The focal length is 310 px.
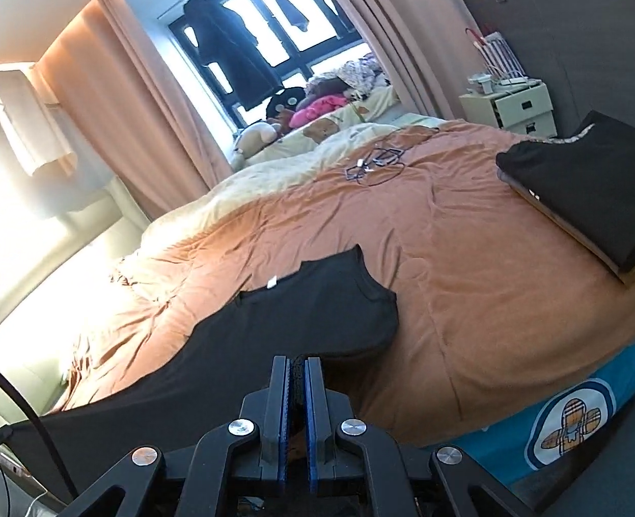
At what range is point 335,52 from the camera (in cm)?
227.6

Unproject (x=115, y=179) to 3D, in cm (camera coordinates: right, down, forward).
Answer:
(-129.5, -55.3, 175.2)

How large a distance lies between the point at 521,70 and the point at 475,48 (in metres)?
0.320

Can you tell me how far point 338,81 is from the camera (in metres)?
2.001

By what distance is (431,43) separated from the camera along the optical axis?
155.6 cm

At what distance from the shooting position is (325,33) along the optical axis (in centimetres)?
219.2

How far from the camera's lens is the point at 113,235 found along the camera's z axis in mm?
1591

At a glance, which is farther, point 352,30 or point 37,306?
point 352,30

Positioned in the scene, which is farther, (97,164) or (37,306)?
(97,164)

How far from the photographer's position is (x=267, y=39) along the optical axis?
6.986 ft

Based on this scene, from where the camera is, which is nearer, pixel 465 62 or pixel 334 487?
pixel 334 487

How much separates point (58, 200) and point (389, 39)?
6.847 ft

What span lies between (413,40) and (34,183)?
2.260 metres

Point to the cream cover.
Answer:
[300, 166]

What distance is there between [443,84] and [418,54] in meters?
0.242

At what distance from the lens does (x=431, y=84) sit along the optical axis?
5.566 feet

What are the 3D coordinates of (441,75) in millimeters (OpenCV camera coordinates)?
(788, -1147, 1666)

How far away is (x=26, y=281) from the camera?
972 millimetres
